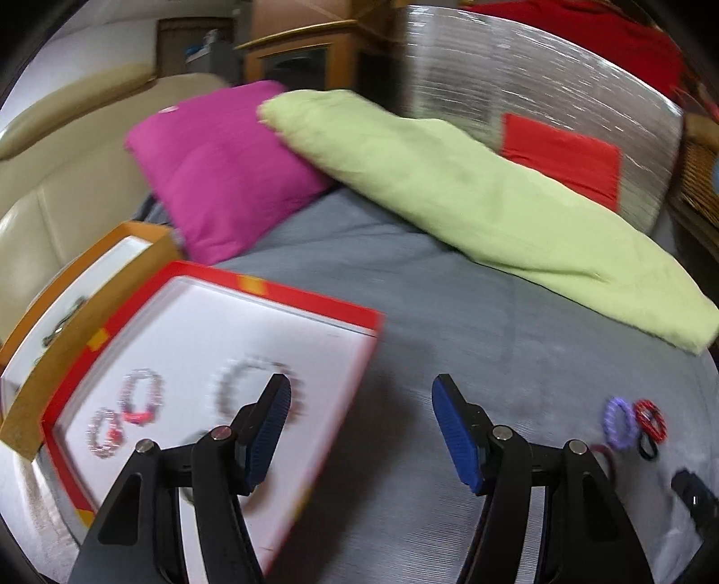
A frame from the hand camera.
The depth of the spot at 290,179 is 14 inches.
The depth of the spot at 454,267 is 13 inches.
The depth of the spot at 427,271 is 12 inches.
